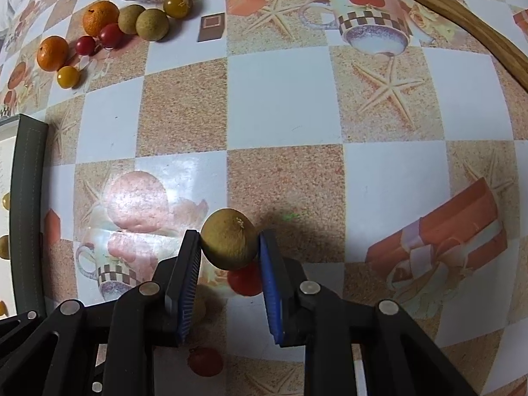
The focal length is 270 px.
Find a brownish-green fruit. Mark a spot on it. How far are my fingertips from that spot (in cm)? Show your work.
Where the fingertips would meet: at (230, 244), depth ≈ 12.9 cm
Brownish-green fruit: at (228, 234), depth ≈ 10.8 cm
Ahead = object depth − fingertip depth = 10.8 − 12.9 = -2.1 cm
Right of the fingertips ≈ -0.1 cm
Down from the fingertips ≈ -1.1 cm
Straight-line distance = √(ahead² + right² + down²) = √((-2.1)² + (-0.1)² + (-1.1)²) = 2.4 cm
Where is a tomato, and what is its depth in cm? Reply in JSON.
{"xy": [206, 363], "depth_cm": 13.6}
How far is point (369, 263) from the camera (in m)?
0.121
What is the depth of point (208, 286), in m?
0.146
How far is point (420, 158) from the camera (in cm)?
11.8
